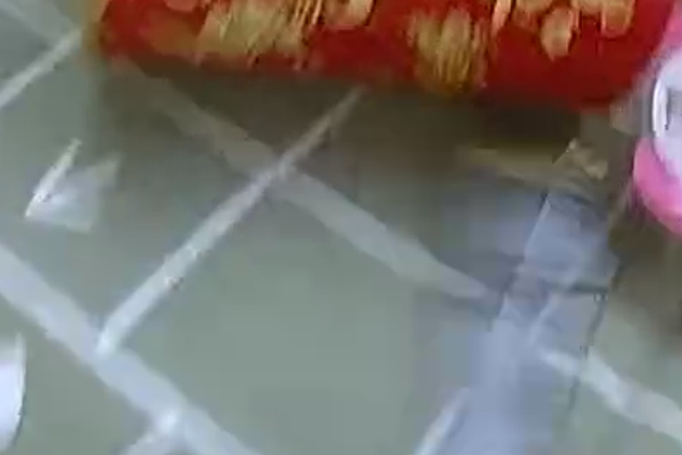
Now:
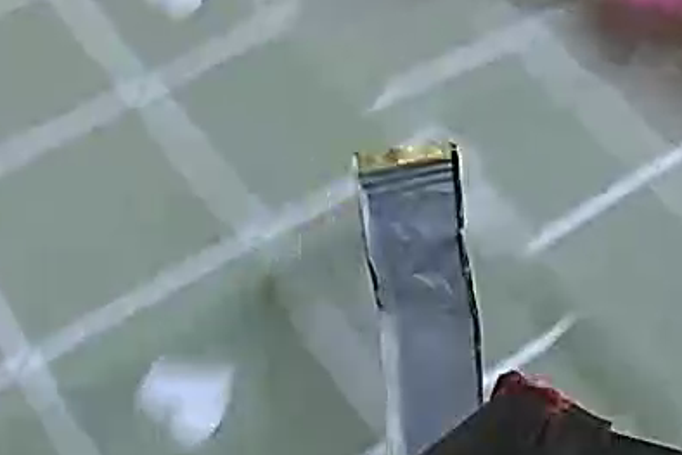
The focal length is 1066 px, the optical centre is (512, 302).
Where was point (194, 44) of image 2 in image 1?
out of view
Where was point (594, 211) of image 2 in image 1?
out of view
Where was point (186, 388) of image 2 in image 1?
out of view
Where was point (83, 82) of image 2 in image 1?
out of view
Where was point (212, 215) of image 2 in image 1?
out of view
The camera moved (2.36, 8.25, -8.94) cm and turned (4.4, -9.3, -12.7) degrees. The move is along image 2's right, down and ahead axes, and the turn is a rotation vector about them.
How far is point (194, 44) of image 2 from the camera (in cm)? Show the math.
In image 1: out of view, so can't triangulate
Depth ≈ 22.3 cm
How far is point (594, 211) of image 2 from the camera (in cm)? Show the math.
In image 1: out of view, so can't triangulate
Depth ≈ 22.0 cm
